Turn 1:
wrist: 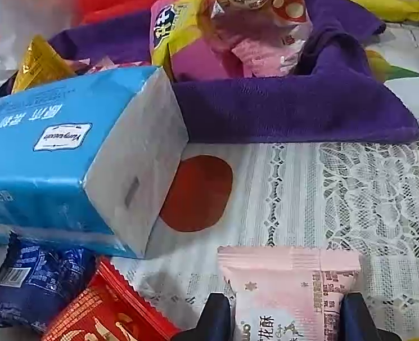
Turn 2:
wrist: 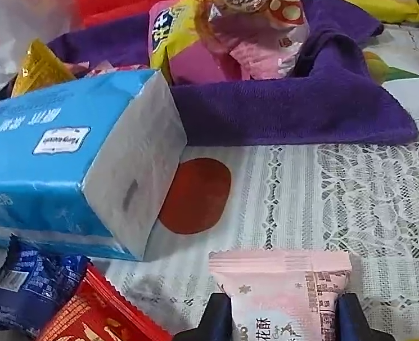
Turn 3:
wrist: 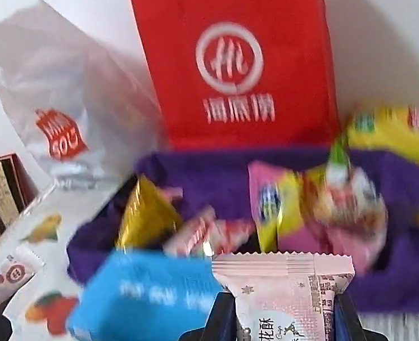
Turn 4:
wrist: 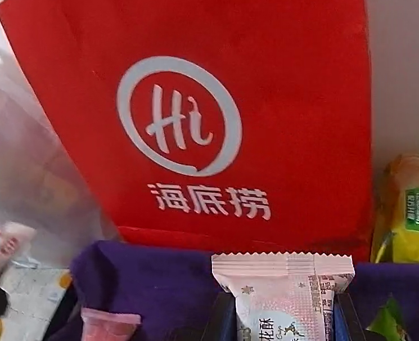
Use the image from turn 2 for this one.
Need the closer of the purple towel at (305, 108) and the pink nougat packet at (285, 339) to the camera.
the pink nougat packet
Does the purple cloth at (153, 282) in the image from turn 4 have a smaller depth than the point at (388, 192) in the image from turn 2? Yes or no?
no
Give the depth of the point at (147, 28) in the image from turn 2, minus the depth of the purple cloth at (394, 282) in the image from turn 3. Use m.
0.165 m
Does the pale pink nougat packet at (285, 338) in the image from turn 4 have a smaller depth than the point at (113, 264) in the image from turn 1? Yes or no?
yes
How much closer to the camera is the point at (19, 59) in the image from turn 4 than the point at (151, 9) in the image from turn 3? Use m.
0.183 m
